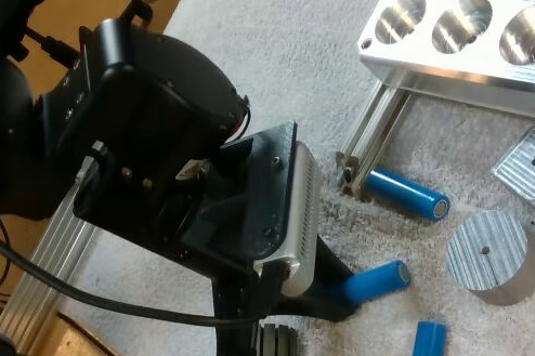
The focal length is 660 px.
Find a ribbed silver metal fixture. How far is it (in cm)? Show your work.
Position in the image: (495, 256)
Endpoints: (461, 225), (530, 294)
Size in the image = √((530 - 461)² + (294 - 225)²) = 98 px
True size ≈ 5.6 cm
Depth = focal length × true size / size in the image = 660 × 5.6 / 98 = 37.7 cm
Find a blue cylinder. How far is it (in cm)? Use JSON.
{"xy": [430, 342], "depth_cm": 39.7}
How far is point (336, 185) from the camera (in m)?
0.512
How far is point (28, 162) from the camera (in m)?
0.339
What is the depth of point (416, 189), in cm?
44.2
